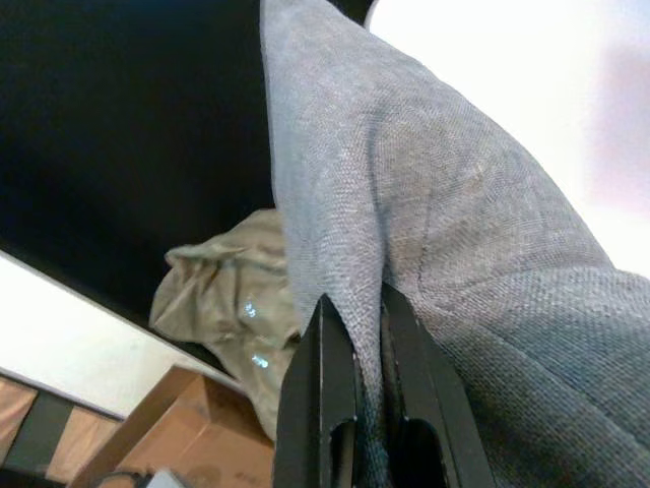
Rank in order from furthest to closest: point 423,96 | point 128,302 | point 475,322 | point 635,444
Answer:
point 128,302
point 423,96
point 475,322
point 635,444

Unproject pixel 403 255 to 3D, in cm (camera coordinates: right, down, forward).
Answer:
(2.2, 0.5, 11.4)

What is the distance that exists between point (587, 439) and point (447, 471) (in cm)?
2.7

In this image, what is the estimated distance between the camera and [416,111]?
13.2 centimetres

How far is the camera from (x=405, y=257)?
11.4 cm

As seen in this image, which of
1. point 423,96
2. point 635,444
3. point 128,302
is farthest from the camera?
point 128,302

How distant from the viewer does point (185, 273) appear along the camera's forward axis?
2.249 feet

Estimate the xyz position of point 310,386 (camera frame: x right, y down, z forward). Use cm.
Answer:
(-0.2, 2.6, 7.2)

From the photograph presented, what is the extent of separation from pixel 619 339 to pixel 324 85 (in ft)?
0.375

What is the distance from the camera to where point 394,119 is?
0.128 m

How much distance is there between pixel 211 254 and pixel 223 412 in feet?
1.219

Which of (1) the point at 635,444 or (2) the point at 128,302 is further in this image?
(2) the point at 128,302

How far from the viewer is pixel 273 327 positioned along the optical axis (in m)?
0.692

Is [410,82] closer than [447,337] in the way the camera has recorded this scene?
No

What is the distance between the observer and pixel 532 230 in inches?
4.48

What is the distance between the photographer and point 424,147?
126 mm

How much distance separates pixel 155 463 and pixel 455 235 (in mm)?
937

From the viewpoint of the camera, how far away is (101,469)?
832 mm

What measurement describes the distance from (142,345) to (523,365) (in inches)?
39.32

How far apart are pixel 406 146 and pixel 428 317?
0.052m

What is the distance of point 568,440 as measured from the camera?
7.3 cm

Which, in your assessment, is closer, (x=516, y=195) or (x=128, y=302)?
(x=516, y=195)

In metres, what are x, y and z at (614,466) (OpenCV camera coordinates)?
(0.048, 0.038, 0.068)
